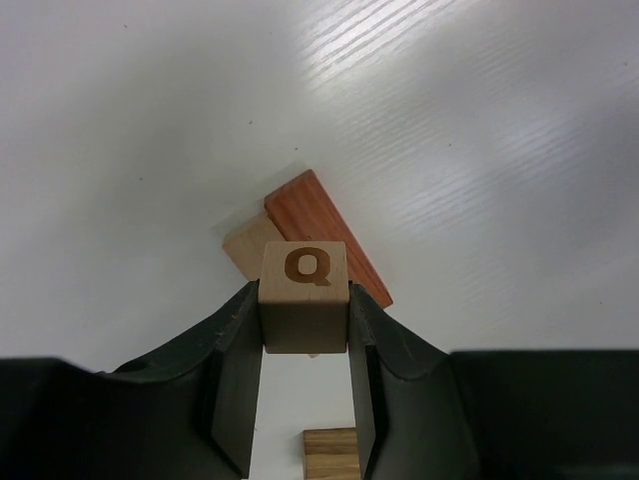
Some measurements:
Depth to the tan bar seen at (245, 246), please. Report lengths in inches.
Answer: 7.9 inches.
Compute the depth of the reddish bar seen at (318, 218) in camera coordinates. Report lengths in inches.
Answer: 7.8 inches.
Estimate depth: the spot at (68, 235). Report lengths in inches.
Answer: 7.9 inches.
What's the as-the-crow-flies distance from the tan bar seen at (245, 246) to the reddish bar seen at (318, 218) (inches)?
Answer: 1.6 inches.
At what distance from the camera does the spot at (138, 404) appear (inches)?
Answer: 1.9 inches.
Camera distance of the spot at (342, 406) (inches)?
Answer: 10.7 inches.
